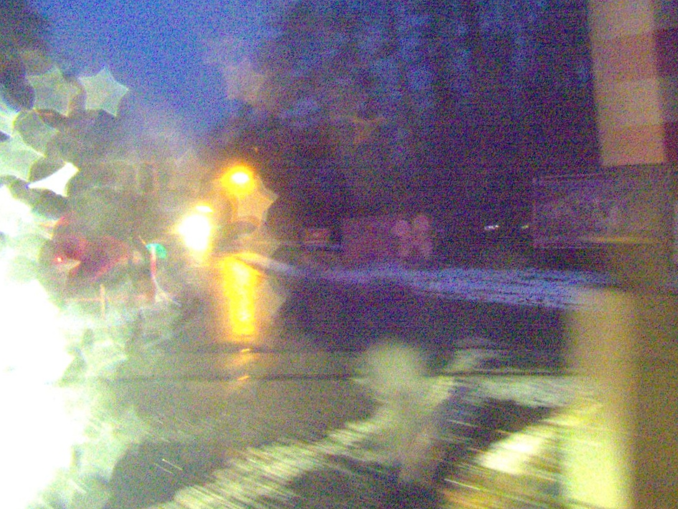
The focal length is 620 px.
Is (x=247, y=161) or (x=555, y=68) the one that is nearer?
(x=555, y=68)

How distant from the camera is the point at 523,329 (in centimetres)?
991

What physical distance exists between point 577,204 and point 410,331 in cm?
1016

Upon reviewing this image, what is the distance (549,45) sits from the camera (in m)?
3.10

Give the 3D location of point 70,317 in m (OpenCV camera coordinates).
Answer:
(-4.73, 1.08, 10.65)

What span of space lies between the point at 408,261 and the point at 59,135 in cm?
1477

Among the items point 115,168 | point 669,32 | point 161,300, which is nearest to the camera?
point 669,32

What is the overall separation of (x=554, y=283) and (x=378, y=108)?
91.0 ft

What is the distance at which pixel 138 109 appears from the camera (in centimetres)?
1041

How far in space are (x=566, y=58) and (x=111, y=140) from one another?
80.3 meters

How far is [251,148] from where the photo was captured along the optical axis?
5670 cm

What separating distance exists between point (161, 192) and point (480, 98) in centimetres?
2447

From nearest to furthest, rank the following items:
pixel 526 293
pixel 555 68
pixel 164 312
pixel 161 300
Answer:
pixel 555 68, pixel 164 312, pixel 161 300, pixel 526 293

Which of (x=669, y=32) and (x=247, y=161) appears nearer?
(x=669, y=32)

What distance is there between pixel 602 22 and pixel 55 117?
26711mm

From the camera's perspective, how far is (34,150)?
24.3m

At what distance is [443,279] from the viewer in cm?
1751

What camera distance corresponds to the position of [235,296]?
51.4 ft

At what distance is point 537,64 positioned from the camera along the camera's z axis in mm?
3031

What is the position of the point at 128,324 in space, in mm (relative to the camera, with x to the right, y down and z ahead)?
(-3550, 1147, 10249)

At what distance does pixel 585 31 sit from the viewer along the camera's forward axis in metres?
2.98

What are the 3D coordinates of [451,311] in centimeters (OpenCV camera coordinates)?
(216, 107, 1230)
